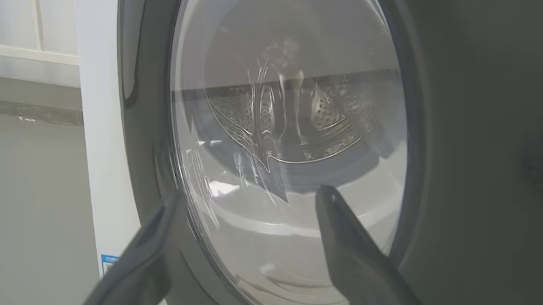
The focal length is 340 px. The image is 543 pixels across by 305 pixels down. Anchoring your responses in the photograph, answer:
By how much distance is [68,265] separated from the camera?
0.651 metres

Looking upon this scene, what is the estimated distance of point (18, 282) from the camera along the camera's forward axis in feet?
1.953

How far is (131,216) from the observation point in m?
0.498

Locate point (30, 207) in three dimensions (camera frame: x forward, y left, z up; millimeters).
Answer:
(769, 570, -133)

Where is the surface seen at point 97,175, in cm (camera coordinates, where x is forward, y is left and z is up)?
(46.3, 24.5, -3.4)

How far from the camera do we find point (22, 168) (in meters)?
0.896

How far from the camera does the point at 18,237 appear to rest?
2.253ft

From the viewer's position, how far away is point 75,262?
660mm

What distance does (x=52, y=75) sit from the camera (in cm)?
121.6

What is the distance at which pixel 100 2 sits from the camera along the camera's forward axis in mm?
363

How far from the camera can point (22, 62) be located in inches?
46.61
